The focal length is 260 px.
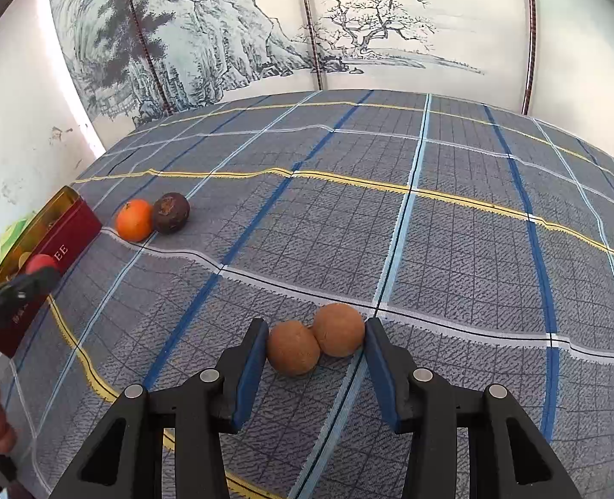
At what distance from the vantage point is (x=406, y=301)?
0.13 metres

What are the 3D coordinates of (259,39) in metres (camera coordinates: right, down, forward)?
(-0.119, -0.510, 0.483)

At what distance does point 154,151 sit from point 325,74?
416 mm

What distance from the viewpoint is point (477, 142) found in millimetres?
241

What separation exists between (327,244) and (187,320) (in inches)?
3.98

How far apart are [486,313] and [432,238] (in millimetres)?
62

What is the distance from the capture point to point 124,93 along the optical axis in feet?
2.07

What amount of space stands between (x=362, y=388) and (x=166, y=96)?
892 millimetres

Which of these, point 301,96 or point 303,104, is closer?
point 303,104

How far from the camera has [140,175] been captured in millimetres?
326

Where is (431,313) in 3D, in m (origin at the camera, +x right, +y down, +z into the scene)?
(0.066, 0.033, 0.125)

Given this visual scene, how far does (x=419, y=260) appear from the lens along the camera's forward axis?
149 millimetres

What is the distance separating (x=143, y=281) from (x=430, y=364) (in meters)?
0.20

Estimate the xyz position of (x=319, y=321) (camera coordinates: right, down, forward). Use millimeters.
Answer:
(5, 32, 114)

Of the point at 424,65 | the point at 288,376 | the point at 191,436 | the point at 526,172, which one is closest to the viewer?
the point at 191,436

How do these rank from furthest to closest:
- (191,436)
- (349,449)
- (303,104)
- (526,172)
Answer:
(303,104)
(526,172)
(349,449)
(191,436)

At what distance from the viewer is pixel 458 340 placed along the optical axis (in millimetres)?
112

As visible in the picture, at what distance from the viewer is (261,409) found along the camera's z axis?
4.20 inches

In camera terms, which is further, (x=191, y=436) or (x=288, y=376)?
(x=288, y=376)

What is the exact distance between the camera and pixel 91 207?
0.30m

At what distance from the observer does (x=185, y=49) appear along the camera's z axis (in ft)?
1.68

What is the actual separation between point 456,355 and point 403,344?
0.03 metres

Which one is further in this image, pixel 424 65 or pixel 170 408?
pixel 424 65
